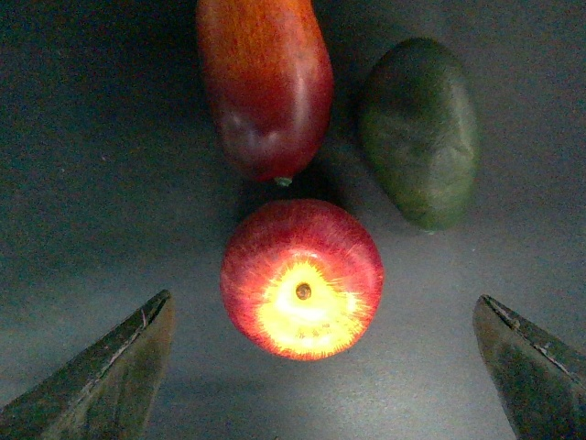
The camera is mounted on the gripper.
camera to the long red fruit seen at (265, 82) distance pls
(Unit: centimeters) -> 16 cm, roughly.
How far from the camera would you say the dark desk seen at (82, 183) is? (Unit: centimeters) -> The dark desk seen at (82, 183) sits about 21 cm away.
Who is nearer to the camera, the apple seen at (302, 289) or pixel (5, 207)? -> Looks like the apple seen at (302, 289).
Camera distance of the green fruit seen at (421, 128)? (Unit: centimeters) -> That's 16 cm.
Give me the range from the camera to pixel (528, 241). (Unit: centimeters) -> Its depth is about 21 cm.
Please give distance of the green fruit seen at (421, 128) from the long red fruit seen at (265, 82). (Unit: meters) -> Looks like 0.07 m.
